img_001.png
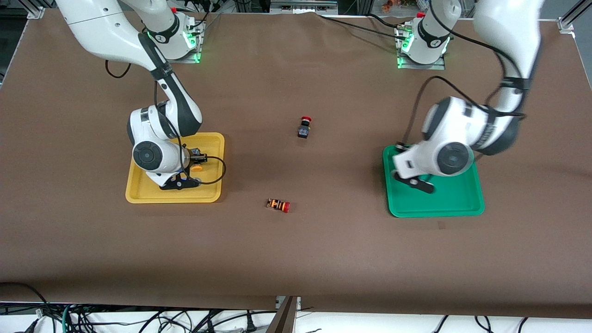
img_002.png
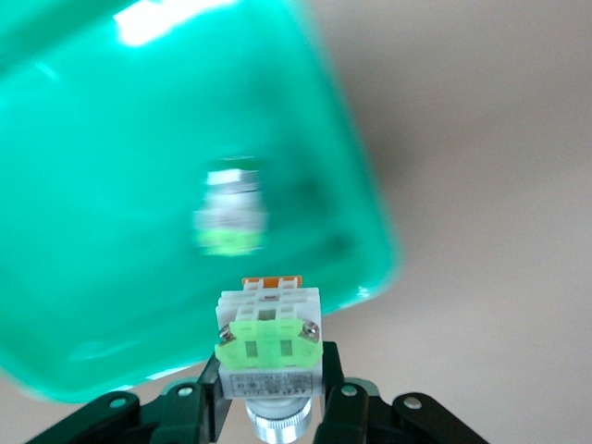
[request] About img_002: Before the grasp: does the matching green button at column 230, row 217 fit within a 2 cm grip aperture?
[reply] No
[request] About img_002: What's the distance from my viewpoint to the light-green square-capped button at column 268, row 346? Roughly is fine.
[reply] About 11 cm
